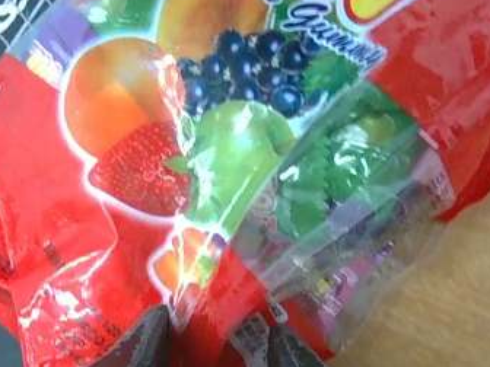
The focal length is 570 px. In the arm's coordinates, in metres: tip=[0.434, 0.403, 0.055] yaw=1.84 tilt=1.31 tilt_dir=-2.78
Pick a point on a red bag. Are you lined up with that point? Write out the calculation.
Red bag: at (245, 118)
Where the gripper would land if lowered vertically: (217, 336)
Offset right in the picture ≈ 0.017 m
Offset up in the picture ≈ 0.046 m
Picture right, in the arm's axes = (cos(yaw), sin(yaw)) = (cos(1.84), sin(1.84)) = (-0.266, 0.964)
Picture up, in the arm's axes = (-sin(yaw), cos(yaw)) = (-0.964, -0.266)
Move = offset right × picture right + offset up × picture up = 0.017 × (-0.266, 0.964) + 0.046 × (-0.964, -0.266) = (-0.049, 0.004) m
Target = tip + move = (0.434, 0.403) + (-0.049, 0.004) = (0.385, 0.407) m
Length of the move = √((-0.049)² + 0.004²) = 0.049 m
Lined up (within 0.02 m)? 0.049 ≥ 0.02, so no
